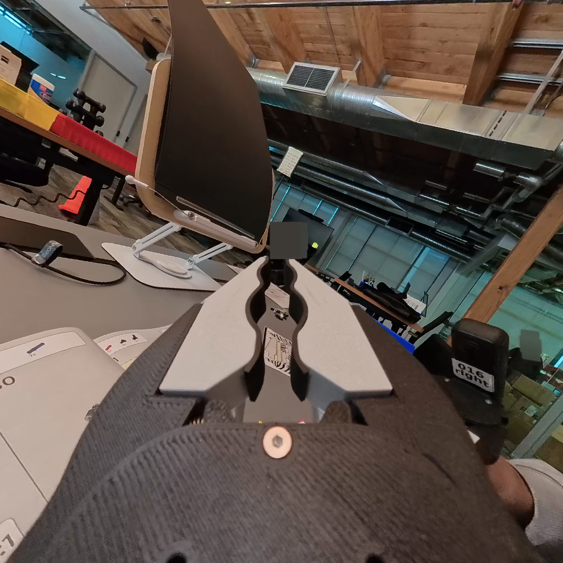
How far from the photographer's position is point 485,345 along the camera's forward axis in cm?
23.1

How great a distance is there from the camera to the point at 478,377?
10.14 inches

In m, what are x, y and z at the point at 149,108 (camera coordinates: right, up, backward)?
(-0.180, 0.236, -0.321)

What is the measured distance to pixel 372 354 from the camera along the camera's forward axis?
0.074 m

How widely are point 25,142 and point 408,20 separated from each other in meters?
3.490

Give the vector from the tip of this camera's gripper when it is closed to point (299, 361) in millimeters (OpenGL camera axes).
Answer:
(6, -39, 80)

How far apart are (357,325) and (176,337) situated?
0.206 feet

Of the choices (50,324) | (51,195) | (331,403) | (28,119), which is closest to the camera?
(331,403)

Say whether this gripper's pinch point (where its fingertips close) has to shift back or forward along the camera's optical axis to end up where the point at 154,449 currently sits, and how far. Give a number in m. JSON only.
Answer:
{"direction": "back", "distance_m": 0.104}

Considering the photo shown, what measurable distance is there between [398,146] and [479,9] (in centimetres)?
185.3

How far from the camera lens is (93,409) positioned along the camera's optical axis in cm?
15.0

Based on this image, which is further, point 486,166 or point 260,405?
point 486,166

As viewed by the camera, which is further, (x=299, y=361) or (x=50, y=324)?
(x=50, y=324)

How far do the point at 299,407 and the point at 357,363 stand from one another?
28.2cm

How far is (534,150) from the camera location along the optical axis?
2037 millimetres

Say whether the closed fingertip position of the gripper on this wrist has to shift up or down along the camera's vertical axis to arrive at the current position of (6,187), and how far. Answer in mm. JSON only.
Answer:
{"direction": "up", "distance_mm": 869}

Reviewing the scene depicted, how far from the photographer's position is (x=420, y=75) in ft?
9.531

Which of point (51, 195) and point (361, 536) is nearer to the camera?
point (361, 536)

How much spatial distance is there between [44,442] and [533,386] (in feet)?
17.855

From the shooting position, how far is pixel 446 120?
232.7 cm

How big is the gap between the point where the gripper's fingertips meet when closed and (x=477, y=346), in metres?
0.230

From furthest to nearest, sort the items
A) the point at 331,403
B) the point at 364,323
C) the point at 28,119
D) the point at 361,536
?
the point at 28,119, the point at 364,323, the point at 331,403, the point at 361,536

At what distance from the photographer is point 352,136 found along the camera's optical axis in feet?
14.162

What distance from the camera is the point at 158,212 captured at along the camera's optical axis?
0.347 m

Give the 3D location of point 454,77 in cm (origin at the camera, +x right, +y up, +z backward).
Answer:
(199.0, 234.8, -272.4)

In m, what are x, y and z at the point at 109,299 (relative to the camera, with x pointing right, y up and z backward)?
(-0.227, -0.023, -0.312)

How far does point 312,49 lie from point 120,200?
4012 millimetres
